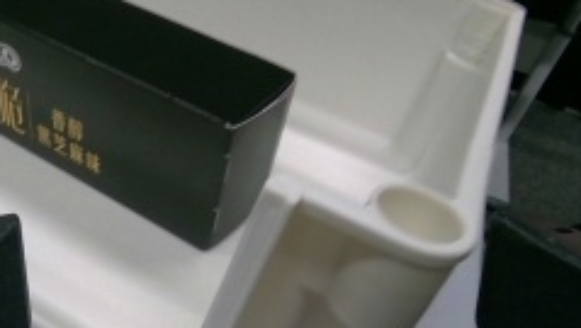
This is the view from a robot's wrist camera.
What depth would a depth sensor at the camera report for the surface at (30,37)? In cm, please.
The surface at (30,37) sits about 17.2 cm away.

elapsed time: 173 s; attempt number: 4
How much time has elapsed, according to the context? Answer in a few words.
173 s

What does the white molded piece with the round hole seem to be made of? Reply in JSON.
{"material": "plastic"}

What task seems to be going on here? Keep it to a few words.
Possibly picking up or placing a packaged box

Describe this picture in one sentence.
A black box with gold Chinese lettering lies on a white surface next to a white molded piece with a round opening in its corner.

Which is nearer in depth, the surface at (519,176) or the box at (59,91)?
The box at (59,91) is closest.

